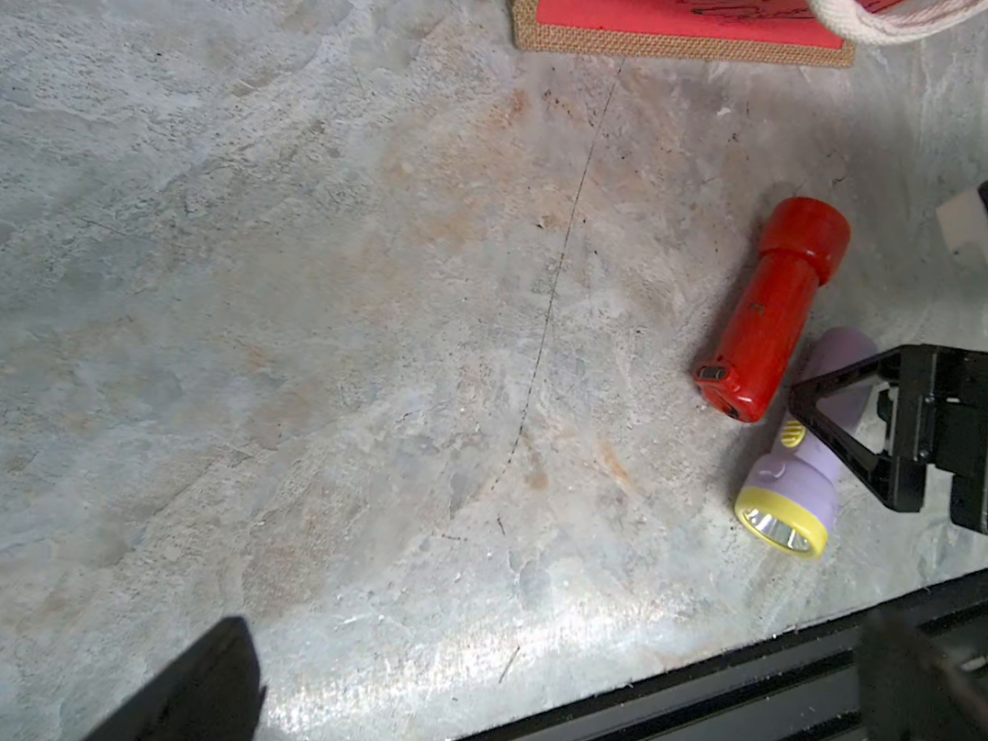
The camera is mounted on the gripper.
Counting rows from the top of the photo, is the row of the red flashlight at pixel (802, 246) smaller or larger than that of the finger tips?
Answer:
smaller
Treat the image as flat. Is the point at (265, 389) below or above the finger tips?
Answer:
above
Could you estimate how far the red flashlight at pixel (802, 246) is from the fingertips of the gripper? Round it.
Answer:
28 centimetres
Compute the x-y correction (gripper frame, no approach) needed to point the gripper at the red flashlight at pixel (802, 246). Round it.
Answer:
13 centimetres to the right, 5 centimetres down
